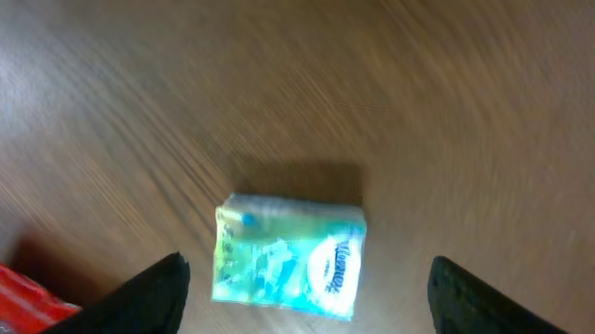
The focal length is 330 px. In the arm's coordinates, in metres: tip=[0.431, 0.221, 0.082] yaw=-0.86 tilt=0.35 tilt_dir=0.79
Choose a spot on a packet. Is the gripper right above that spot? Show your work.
Packet: at (287, 252)
Spot straight below the gripper: (310, 211)
Error right in the image ≈ -0.011 m
Error up in the image ≈ -0.019 m
Image right, in the arm's axes = (cos(yaw), sin(yaw)) = (cos(-0.86), sin(-0.86)) = (0.652, -0.758)
Image up, in the arm's axes = (-sin(yaw), cos(yaw)) = (0.758, 0.652)
Move = error right × image right + error up × image up = -0.011 × (0.652, -0.758) + (-0.019) × (0.758, 0.652) = (-0.022, -0.004) m
Target = tip + move = (0.431, 0.221) + (-0.022, -0.004) = (0.409, 0.217) m
Length of the move = √((-0.022)² + (-0.004)²) = 0.022 m
Lined up (within 0.02 m)? 0.022 ≥ 0.02, so no
